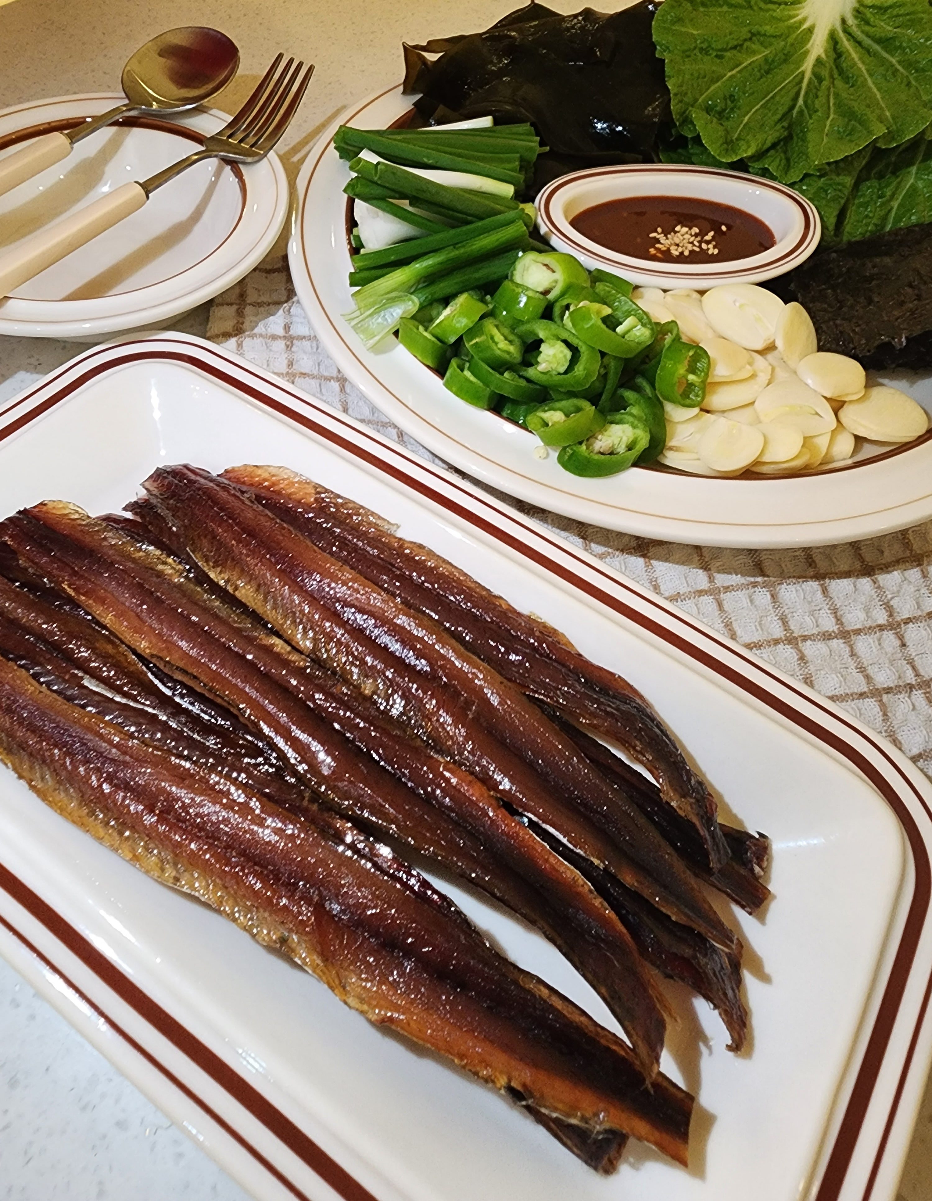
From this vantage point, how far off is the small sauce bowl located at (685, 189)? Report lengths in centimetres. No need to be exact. 42
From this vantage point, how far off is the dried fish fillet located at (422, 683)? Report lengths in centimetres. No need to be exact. 24
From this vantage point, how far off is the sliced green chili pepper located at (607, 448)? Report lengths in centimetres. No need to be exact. 32
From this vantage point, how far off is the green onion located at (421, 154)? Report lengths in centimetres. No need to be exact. 38
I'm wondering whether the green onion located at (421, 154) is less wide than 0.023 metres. yes
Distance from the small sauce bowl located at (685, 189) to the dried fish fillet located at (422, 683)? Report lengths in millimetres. 271
